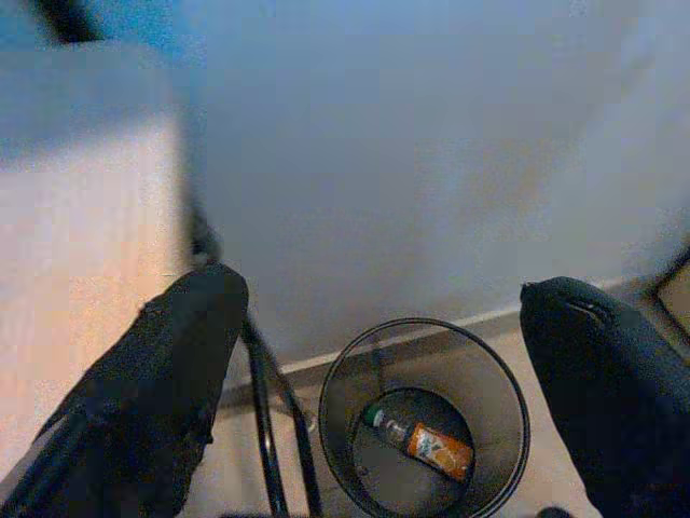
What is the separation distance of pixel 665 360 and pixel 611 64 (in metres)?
0.417

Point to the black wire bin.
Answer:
(507, 398)

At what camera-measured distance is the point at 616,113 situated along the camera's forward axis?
43.6 cm

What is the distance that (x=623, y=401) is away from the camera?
6.7cm

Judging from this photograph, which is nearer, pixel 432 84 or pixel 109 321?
pixel 109 321

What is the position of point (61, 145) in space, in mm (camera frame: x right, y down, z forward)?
(-108, -43, 163)

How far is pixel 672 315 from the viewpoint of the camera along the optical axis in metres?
0.826

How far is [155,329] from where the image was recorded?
0.070 metres

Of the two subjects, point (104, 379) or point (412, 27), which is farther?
point (412, 27)

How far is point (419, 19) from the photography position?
0.307 m

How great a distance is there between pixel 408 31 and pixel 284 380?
21.04 inches

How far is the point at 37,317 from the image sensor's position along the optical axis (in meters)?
0.119

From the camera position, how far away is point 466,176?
1.503 ft

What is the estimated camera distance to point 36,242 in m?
0.136

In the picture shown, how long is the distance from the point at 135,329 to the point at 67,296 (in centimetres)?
6.9

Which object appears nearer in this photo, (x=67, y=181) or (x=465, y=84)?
(x=67, y=181)

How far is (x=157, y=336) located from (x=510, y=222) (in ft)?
1.754

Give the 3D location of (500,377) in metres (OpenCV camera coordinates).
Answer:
(0.207, 0.161, 0.593)
